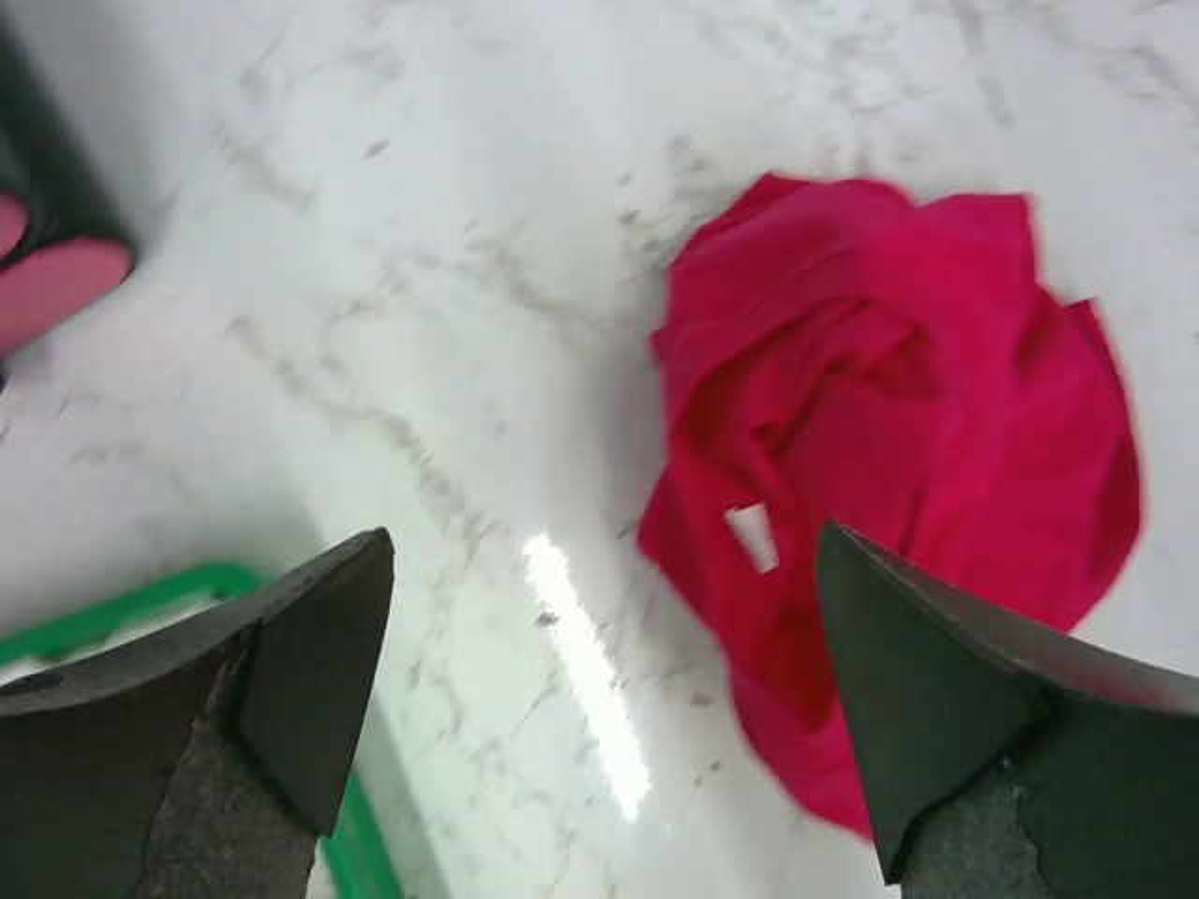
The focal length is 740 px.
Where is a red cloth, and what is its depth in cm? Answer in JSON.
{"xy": [875, 373], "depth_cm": 27.0}
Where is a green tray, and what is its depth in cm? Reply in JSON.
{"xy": [356, 853], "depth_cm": 32.8}
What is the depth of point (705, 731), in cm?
36.0
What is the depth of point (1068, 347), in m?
0.32
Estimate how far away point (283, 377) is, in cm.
36.7
